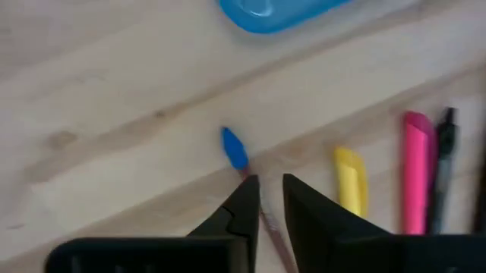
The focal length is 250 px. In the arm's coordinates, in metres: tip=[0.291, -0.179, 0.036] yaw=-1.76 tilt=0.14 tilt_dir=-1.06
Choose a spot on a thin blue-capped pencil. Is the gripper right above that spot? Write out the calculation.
Thin blue-capped pencil: pixel (236, 149)
Where the gripper would land: (253, 152)
Error right in the image ≈ -0.011 m
Error up in the image ≈ 0.004 m
Image right, in the arm's axes = (cos(yaw), sin(yaw)) = (cos(-1.76), sin(-1.76)) = (-0.188, -0.982)
Image up, in the arm's axes = (-sin(yaw), cos(yaw)) = (0.982, -0.188)
Move = error right · image right + error up · image up = -0.011 · (-0.188, -0.982) + 0.004 · (0.982, -0.188) = (0.006, 0.010) m
Target = tip + move = (0.291, -0.179) + (0.006, 0.010) = (0.297, -0.169) m
Length of the move = √(0.006² + 0.010²) = 0.012 m
Lined up (within 0.02 m)? 0.012 < 0.02, so yes
